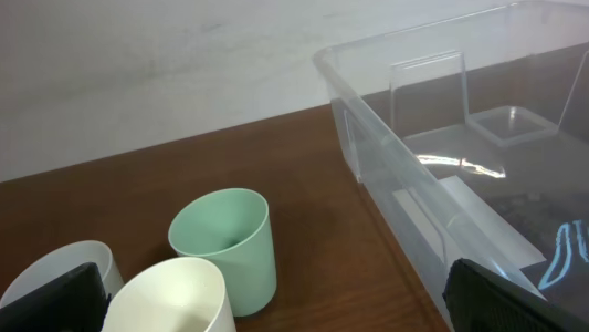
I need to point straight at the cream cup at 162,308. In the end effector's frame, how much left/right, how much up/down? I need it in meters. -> 0.081 m to the left / 0.134 m down.
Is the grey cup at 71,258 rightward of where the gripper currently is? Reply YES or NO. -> NO.
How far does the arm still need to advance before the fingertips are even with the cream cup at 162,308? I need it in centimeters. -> About 10.6 cm.
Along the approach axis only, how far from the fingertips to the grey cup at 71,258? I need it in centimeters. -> About 14.7 cm.
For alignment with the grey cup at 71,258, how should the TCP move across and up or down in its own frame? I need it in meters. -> 0.165 m to the left / 0.127 m down.
